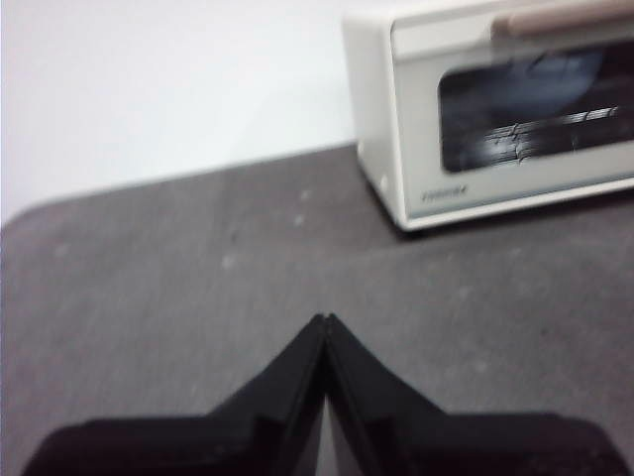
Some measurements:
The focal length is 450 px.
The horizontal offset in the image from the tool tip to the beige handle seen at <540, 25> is 15.0 cm right.
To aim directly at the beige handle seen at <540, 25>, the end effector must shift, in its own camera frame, up.
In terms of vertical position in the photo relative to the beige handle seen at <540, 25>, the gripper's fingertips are further down.
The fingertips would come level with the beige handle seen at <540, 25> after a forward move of 24.3 cm.
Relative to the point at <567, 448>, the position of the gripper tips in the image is higher.
